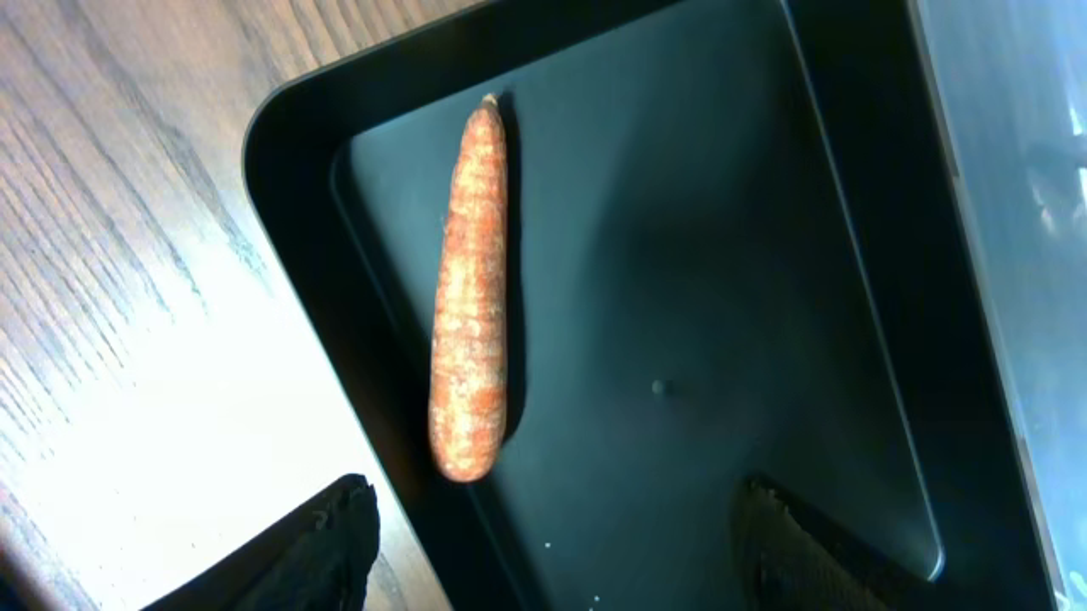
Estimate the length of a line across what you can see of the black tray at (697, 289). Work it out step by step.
True size ≈ 19.4 cm
Edge pixels: (355, 404), (966, 255)
Size in the image = √((966 − 355)² + (404 − 255)²) = 629 px
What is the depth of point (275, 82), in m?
0.188
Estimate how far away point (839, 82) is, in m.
0.182
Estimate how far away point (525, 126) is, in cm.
19.2
